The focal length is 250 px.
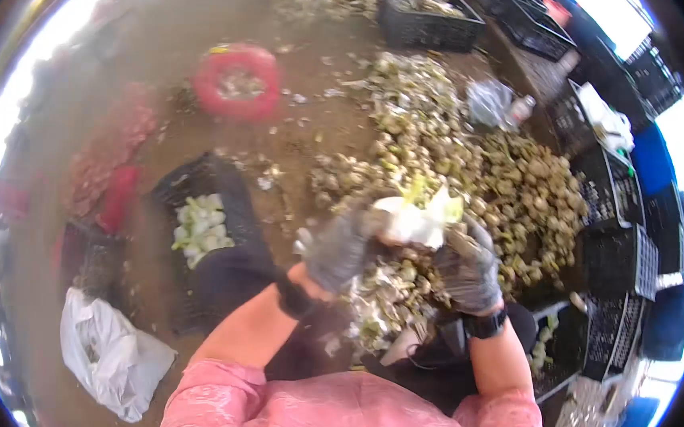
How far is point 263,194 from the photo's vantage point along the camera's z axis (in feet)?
2.44

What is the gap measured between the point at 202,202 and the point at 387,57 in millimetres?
851

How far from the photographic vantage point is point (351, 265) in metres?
0.26

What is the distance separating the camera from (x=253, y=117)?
810 millimetres

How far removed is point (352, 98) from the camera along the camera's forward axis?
82.4 cm

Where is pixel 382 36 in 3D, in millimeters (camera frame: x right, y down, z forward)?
(187, -796, 881)

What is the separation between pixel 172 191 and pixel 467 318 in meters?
0.75

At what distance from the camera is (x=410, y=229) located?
0.836ft

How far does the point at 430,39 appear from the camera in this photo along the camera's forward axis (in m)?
0.84

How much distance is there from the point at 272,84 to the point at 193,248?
0.64m

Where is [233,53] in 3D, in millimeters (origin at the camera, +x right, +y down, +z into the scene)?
(-444, -674, 794)

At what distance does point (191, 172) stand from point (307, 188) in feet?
1.15

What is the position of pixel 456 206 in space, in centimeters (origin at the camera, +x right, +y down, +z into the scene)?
(12.7, -0.8, 25.4)

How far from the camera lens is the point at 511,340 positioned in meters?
0.24

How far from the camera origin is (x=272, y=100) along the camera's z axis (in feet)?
2.67

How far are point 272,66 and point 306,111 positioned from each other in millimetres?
247

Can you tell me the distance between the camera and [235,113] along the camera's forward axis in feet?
2.64

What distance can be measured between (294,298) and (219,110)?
83.1 cm
